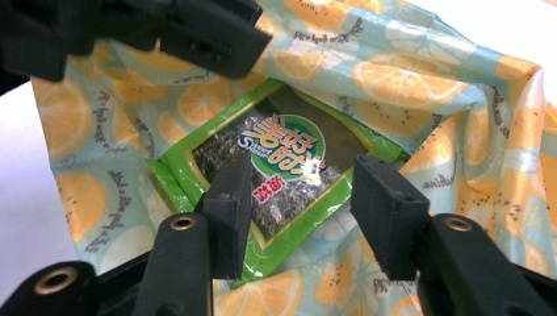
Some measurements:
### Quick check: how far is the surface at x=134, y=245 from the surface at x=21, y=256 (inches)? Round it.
4 inches

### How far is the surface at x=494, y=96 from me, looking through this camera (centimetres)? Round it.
14 centimetres

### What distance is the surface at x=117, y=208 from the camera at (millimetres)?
149 millimetres

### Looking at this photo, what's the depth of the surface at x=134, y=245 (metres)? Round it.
0.14 metres

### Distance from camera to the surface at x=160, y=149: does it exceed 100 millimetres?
yes

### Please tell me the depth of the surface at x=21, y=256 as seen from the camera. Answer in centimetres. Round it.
19 centimetres

